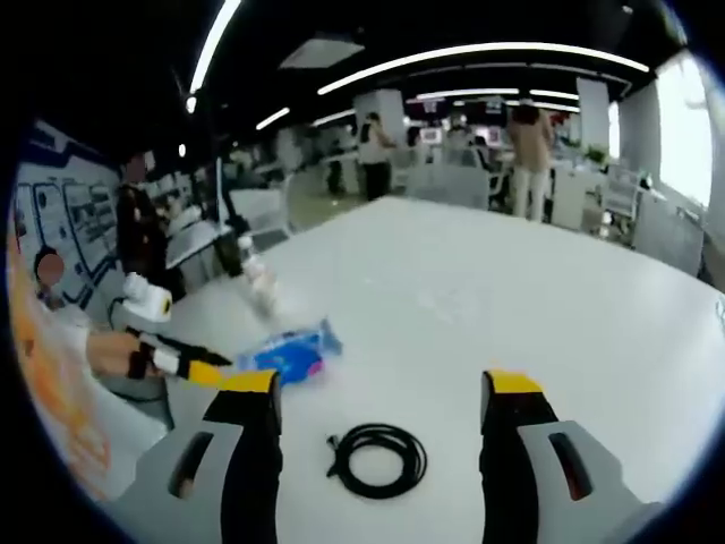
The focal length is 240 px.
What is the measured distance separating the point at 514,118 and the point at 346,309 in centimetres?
265.0

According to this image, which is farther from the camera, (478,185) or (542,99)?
(542,99)

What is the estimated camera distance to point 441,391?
0.316 meters

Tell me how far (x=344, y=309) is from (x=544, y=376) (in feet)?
1.369

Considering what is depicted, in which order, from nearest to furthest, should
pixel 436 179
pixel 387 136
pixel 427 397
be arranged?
pixel 427 397, pixel 436 179, pixel 387 136

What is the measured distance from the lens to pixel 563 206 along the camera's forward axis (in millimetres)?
2203

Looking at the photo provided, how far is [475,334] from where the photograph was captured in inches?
15.74

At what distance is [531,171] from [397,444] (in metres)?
2.725

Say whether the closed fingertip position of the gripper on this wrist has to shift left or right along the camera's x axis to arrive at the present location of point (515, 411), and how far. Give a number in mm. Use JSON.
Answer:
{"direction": "right", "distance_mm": 36}

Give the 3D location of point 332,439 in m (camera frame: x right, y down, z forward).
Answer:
(-0.059, 0.238, 0.262)

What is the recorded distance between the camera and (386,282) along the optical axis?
58.1 cm

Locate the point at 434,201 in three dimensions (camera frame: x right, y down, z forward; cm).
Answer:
(29.5, -32.1, 114.8)

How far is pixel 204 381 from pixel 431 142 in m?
3.814

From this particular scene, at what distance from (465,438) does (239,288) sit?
695 millimetres

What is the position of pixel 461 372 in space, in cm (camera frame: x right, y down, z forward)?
(13.7, 17.0, 33.9)

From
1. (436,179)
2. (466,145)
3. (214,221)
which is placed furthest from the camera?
(466,145)

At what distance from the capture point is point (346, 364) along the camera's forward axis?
38.8 cm

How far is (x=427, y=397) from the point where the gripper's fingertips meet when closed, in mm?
241

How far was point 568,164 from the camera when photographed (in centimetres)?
203.1

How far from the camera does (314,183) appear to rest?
4.742 metres

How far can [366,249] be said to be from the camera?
0.751m

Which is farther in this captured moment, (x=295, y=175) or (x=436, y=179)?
(x=295, y=175)

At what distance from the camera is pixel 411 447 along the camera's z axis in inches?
9.47

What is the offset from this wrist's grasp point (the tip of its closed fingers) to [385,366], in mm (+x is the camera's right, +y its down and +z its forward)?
(6, 113, 247)

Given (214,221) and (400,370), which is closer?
(400,370)

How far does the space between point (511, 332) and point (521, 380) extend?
368 mm

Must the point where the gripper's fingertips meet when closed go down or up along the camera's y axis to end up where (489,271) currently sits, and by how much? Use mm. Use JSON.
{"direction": "up", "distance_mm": 40}
